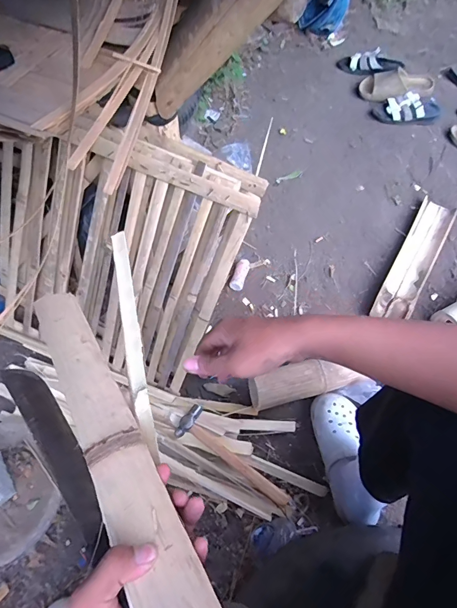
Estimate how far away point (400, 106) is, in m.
1.317
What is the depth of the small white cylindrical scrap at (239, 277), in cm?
104.2
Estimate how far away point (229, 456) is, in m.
0.769
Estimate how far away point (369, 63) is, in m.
1.445
